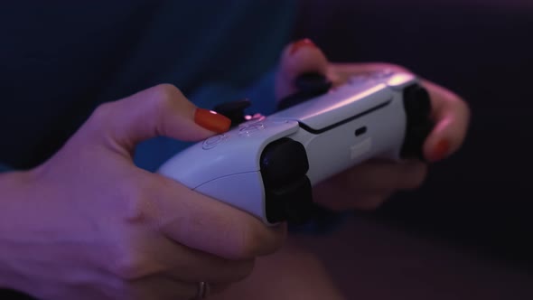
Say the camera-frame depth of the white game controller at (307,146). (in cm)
35.5 cm

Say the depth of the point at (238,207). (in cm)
34.5 cm

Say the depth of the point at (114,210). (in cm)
33.8 cm

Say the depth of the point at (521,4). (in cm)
50.9 cm

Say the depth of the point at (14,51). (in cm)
39.6 cm

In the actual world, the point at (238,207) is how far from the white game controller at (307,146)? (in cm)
4.6 cm

